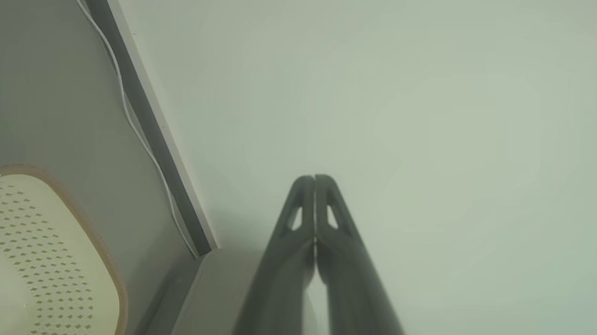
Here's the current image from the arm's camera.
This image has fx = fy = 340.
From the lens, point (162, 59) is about 72.3 cm away.
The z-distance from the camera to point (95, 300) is 48.6 cm.
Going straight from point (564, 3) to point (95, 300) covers 92.8 cm.
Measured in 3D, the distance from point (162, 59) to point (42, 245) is 43.6 cm.
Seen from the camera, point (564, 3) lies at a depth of 56.4 cm.
